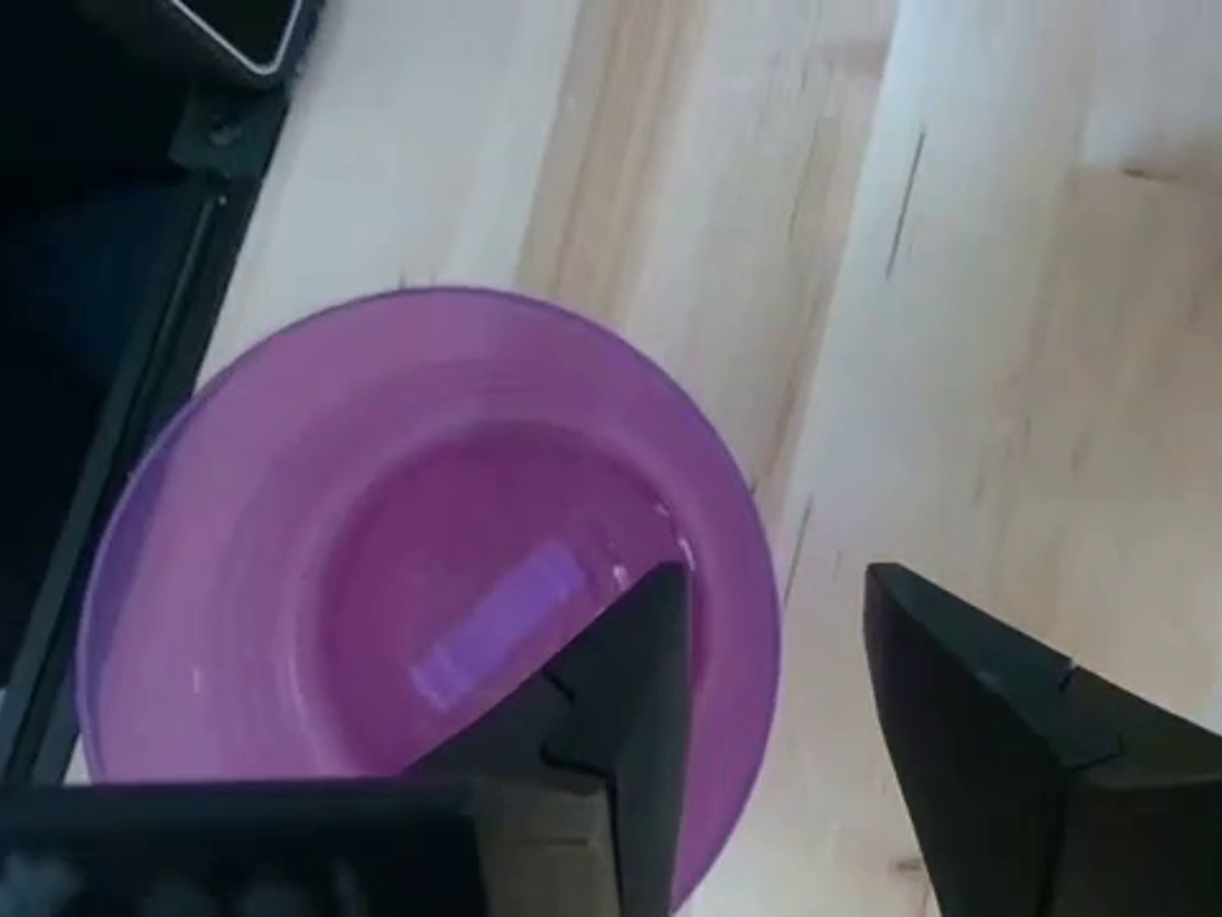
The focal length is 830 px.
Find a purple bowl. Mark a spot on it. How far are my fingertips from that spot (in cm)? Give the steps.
Where the fingertips would meet: pixel (805, 602), depth ~ 10.9 cm
Purple bowl: pixel (418, 574), depth ~ 17.8 cm
Ahead = object depth - fingertip depth = 17.8 - 10.9 = 6.9 cm
Right of the fingertips ~ -7.6 cm
Down from the fingertips ~ 0.6 cm
Total distance = sqrt(ahead**2 + right**2 + down**2) = sqrt(6.9**2 + (-7.6)**2 + 0.6**2) = 10.3 cm
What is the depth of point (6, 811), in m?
0.033
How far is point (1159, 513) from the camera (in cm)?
16.8
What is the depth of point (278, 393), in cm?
15.4
